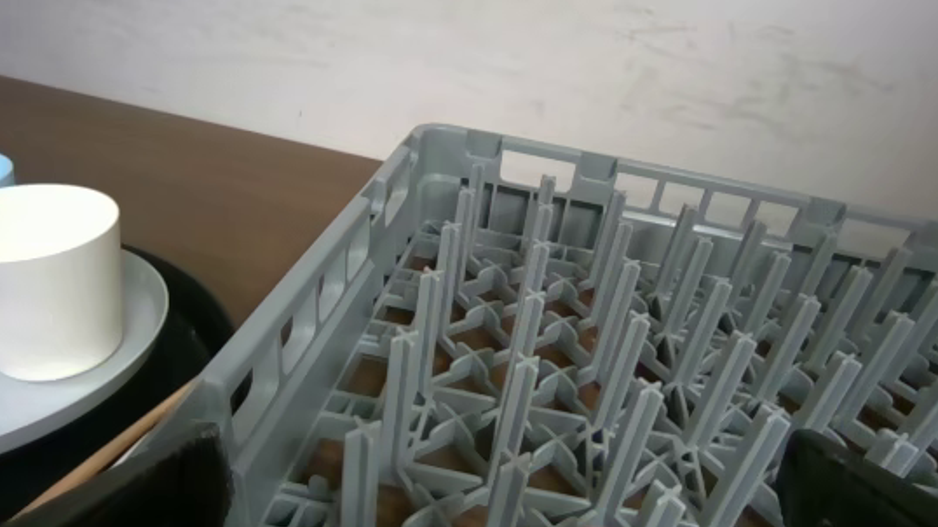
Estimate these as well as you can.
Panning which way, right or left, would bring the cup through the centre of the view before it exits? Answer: Left.
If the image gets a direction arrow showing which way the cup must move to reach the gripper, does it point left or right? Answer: Right.
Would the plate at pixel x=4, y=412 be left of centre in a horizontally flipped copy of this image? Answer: No.
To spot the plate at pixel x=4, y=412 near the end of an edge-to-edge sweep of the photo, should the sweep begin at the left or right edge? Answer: Right.
